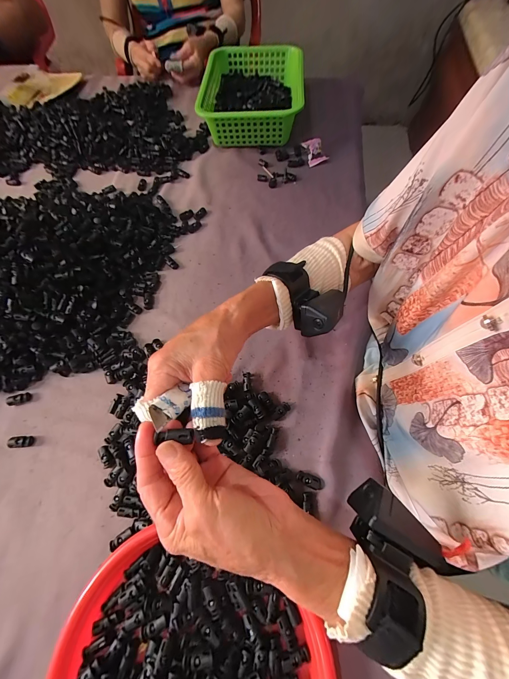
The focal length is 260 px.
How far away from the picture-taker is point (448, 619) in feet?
0.573

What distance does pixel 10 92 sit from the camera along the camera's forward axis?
668mm

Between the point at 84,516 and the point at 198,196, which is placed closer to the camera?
the point at 84,516

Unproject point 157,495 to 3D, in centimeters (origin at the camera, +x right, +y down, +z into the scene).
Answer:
(-6.7, 10.8, 18.3)

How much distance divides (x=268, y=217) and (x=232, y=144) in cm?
23.5

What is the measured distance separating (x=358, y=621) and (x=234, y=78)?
0.985 metres

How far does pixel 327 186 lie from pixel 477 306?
470 millimetres

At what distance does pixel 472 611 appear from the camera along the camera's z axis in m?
0.188

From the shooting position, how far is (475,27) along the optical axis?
95.4cm

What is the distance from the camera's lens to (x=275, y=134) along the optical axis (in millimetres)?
574

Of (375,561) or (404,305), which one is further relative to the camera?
(404,305)

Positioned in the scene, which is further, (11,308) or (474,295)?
(11,308)

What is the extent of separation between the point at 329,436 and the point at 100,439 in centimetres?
30.2

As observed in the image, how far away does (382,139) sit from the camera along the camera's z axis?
1526 millimetres

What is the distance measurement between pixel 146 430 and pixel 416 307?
0.263m

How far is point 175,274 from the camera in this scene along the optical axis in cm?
46.3

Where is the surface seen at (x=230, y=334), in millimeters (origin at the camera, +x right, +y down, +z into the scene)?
(-20, -4, 216)

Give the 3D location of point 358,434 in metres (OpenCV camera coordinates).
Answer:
(0.136, 0.124, 0.346)

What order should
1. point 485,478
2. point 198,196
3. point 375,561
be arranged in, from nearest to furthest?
point 375,561 < point 485,478 < point 198,196

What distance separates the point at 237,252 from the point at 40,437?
1.331ft

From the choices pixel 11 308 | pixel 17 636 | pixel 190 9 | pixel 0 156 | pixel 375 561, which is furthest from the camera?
pixel 190 9

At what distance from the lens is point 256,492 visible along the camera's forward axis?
19.7 cm

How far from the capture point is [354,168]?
1.880ft
